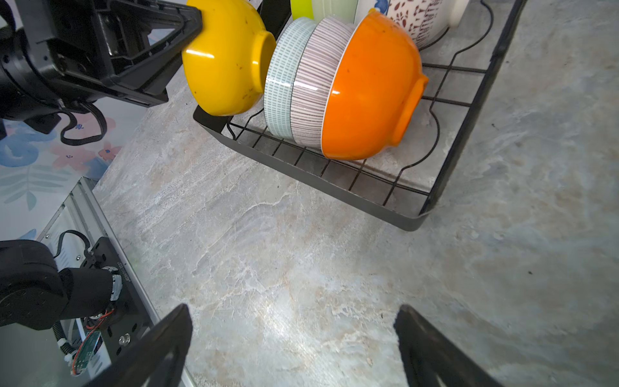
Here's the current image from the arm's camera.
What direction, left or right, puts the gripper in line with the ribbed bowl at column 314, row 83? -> right
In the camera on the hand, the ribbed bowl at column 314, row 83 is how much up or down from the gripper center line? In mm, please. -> 83 mm up
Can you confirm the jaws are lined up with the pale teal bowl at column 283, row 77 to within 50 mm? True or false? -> false
